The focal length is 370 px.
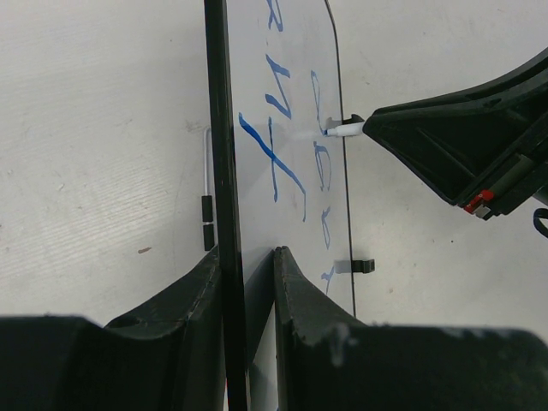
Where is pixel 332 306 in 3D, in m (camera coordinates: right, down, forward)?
(0.014, 0.023, 0.086)

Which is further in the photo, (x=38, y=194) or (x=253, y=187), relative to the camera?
(x=38, y=194)

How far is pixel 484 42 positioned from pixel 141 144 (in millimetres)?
447

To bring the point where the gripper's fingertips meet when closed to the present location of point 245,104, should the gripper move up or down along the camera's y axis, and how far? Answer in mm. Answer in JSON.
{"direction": "up", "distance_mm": 53}

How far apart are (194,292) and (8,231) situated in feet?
1.018

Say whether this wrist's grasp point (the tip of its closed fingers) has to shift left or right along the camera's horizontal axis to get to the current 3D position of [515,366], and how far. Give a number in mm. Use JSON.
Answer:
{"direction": "right", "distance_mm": 30}

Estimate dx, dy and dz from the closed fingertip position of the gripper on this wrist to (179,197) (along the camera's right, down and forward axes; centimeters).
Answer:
(-8.4, -2.7, 21.3)

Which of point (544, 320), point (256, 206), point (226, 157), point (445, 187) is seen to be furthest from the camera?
point (544, 320)

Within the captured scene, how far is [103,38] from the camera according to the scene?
348 mm

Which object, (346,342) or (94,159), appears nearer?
(346,342)

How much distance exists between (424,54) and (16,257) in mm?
489

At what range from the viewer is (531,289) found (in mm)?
490

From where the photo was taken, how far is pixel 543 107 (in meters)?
0.198

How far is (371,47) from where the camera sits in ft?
1.420

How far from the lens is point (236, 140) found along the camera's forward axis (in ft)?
0.381

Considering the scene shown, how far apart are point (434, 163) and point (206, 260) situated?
0.186m

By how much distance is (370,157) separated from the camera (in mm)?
425

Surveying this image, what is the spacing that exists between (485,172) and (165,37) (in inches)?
12.23

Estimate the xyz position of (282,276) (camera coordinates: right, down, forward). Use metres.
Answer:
(0.002, 0.020, 0.106)

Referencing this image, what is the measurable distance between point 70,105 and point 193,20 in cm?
14.7

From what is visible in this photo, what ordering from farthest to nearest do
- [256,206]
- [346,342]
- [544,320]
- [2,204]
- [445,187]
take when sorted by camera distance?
[544,320]
[2,204]
[445,187]
[256,206]
[346,342]

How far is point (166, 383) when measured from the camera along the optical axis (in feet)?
0.183

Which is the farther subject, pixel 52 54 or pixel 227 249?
pixel 52 54

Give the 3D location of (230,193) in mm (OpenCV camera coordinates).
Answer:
(-13, -4, 110)

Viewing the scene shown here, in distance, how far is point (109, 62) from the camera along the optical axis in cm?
34.8

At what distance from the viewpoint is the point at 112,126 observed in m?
0.346

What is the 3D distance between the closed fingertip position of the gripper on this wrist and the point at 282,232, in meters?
0.018
